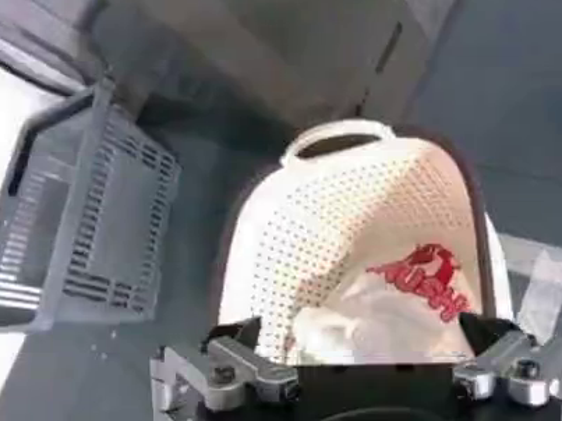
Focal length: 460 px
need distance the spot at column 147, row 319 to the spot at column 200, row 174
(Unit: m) 0.240 m.
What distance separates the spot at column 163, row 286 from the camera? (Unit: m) 0.738 m.
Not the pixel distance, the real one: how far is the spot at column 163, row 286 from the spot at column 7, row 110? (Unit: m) 0.426 m.
